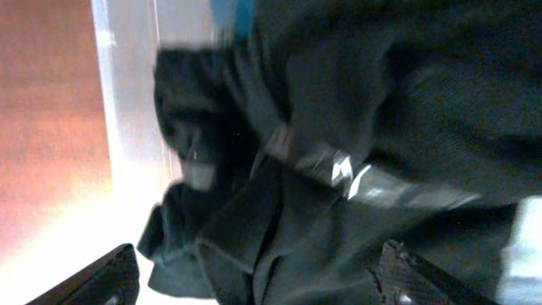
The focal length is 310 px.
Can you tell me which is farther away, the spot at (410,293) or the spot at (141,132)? The spot at (141,132).
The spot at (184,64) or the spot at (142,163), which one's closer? The spot at (184,64).
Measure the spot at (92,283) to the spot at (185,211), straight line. 93 mm.
